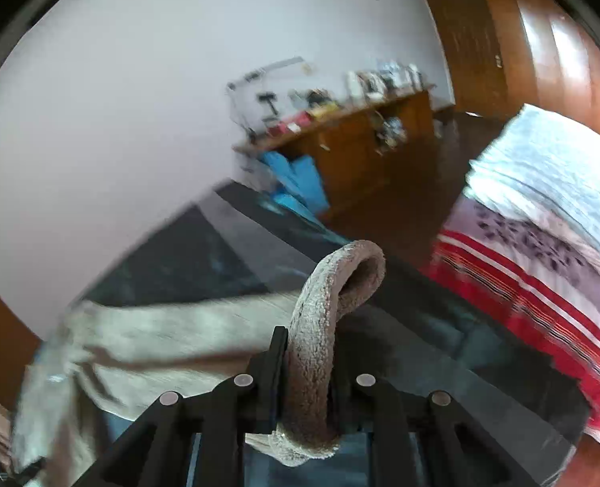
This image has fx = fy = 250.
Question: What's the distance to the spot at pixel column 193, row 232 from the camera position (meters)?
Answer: 0.385 meters.

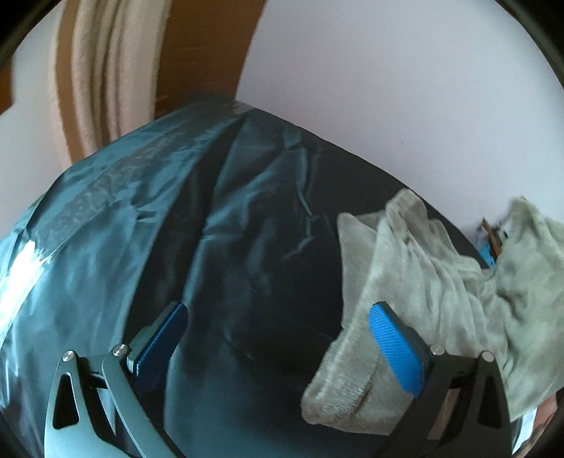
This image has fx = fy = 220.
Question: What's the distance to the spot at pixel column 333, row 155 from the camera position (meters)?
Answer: 0.348 meters.

